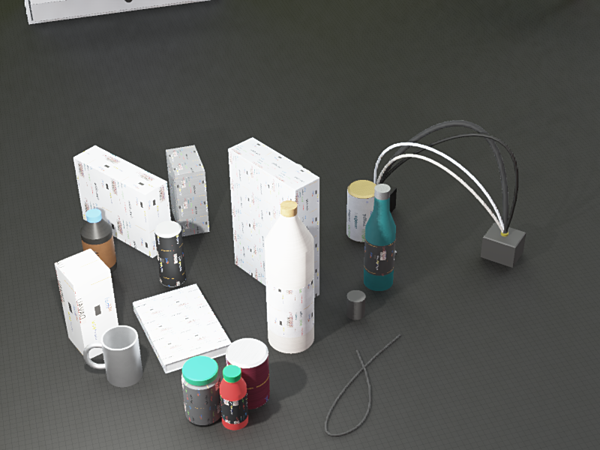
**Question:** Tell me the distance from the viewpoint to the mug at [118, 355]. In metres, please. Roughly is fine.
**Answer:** 1.9

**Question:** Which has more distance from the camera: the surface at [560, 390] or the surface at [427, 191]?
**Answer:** surface at [427, 191]

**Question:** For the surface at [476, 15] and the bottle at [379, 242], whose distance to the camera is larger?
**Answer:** surface at [476, 15]

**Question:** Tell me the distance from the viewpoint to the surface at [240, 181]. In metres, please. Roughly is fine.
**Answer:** 2.0

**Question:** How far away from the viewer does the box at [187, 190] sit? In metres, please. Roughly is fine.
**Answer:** 2.2

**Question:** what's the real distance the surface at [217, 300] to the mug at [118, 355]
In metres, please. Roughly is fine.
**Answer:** 0.3

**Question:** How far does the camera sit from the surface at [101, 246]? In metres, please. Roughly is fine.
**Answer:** 2.1

